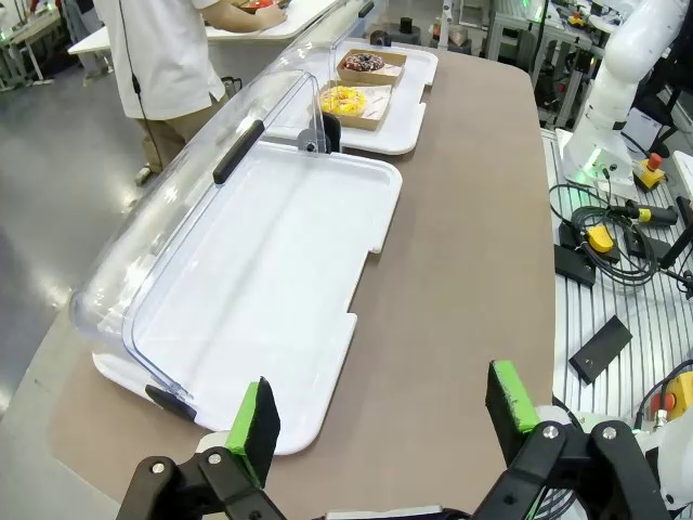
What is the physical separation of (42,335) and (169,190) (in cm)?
164.1

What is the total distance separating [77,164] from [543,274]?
8.641ft

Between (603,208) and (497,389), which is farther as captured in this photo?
(603,208)

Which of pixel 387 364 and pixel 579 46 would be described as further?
pixel 579 46

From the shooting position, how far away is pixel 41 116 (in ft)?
8.332

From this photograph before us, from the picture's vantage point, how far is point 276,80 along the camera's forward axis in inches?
18.14

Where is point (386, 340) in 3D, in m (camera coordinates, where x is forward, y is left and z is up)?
(0.460, -0.048, -0.091)

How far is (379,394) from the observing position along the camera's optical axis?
16.56 inches

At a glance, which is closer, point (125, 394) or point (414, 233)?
point (125, 394)

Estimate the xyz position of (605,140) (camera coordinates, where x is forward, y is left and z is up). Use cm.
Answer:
(78.2, -63.7, 30.4)

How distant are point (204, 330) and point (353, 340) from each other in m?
0.184

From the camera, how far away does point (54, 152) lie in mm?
2180

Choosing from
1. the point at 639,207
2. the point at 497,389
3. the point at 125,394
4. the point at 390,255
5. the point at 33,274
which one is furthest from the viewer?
the point at 33,274

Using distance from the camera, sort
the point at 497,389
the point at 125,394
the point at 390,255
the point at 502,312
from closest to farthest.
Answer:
1. the point at 497,389
2. the point at 125,394
3. the point at 502,312
4. the point at 390,255

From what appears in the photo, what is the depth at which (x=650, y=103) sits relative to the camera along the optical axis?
1.545 m

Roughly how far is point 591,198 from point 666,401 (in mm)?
517

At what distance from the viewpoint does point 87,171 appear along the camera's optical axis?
2.016 metres

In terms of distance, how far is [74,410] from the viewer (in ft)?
1.284

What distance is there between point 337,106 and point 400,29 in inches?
75.18

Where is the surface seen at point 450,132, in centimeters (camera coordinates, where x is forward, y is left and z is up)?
(70.8, -20.2, 25.3)

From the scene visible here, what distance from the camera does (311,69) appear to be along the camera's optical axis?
0.522m

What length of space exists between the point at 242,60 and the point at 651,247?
2780 millimetres

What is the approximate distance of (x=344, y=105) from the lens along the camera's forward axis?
2.314 feet
